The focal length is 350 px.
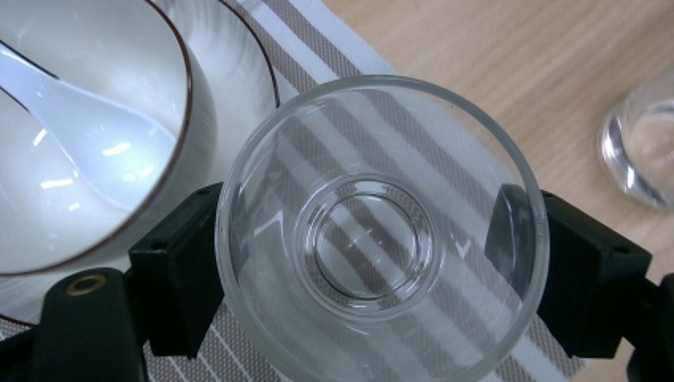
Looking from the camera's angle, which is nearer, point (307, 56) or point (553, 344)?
point (553, 344)

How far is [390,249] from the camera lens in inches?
6.14

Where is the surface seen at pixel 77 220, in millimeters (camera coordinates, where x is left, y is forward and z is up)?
(119, 158, -14)

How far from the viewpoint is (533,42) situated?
0.19m

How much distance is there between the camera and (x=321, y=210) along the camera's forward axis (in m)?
0.16

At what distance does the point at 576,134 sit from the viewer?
0.18m

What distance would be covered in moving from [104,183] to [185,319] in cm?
11.9

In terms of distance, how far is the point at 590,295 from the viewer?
0.227 ft

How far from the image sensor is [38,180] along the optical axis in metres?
0.16

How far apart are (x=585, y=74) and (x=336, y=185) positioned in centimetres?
15.0

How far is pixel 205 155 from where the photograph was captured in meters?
0.14

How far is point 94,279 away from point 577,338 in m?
0.10

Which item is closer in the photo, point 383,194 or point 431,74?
point 383,194

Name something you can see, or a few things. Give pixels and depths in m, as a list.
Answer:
- cup [382,231]: 0.159 m
- white spoon [86,120]: 0.155 m

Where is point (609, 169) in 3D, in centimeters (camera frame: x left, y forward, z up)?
(-13.8, 17.1, 1.0)

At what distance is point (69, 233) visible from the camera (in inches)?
6.11

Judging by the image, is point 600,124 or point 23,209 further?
point 600,124

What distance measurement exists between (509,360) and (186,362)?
156mm
